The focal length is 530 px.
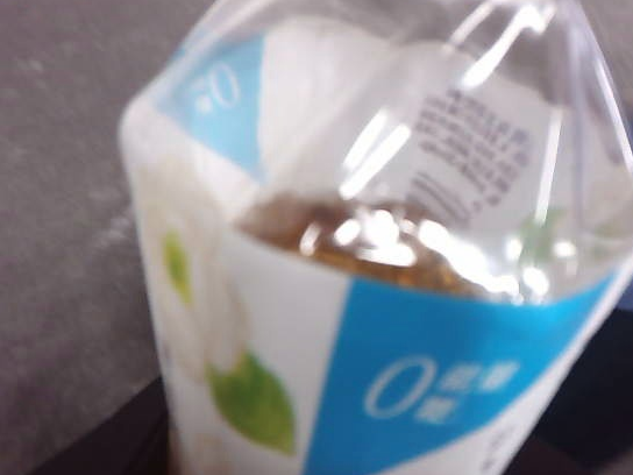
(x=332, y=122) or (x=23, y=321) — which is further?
(x=332, y=122)

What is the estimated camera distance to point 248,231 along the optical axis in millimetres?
228

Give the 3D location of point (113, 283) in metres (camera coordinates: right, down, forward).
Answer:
(-0.097, 0.022, 0.252)

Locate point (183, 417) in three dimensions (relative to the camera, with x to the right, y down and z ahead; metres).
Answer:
(-0.024, 0.032, 0.096)

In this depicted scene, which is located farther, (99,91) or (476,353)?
(99,91)

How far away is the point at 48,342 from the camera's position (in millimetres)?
225

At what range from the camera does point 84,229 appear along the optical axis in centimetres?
27.1

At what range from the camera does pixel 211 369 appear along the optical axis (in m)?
0.112

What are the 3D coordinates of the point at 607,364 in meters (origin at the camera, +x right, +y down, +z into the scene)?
(0.148, 0.065, 0.274)

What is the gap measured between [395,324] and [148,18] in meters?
0.376

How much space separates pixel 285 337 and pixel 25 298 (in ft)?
0.459

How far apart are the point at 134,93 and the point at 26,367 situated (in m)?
0.210

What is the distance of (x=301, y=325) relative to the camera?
18.3 centimetres

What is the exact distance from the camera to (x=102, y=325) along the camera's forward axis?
0.236 m

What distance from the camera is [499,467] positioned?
0.240 feet

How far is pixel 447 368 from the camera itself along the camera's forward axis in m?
0.168

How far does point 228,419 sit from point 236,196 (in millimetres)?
113

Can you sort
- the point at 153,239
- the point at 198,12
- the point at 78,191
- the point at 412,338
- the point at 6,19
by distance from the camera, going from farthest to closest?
the point at 198,12
the point at 6,19
the point at 78,191
the point at 153,239
the point at 412,338

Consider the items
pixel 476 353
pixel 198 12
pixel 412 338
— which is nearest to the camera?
pixel 412 338

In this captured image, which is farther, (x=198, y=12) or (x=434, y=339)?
(x=198, y=12)

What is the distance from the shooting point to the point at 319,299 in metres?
0.188

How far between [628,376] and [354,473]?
0.847 ft

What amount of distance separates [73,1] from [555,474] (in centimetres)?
48.5
